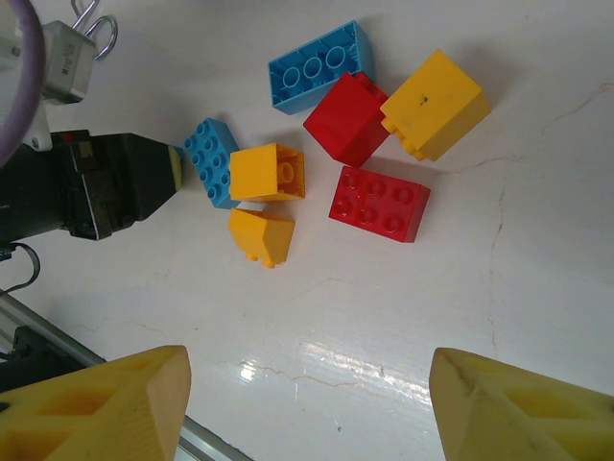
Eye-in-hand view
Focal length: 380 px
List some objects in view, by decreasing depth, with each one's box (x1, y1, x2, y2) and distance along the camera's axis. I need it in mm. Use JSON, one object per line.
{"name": "blue toy block", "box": [184, 118, 240, 209], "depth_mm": 277}
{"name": "yellow toy block", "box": [228, 208, 295, 268], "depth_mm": 237}
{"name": "blue toy block", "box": [269, 21, 375, 114], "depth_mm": 233}
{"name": "yellow toy block", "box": [229, 143, 305, 202], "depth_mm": 231}
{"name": "red toy block", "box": [304, 72, 390, 167], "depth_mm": 204}
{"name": "red toy block", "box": [329, 166, 430, 242], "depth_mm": 201}
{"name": "yellow toy block", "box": [381, 50, 490, 160], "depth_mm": 178}

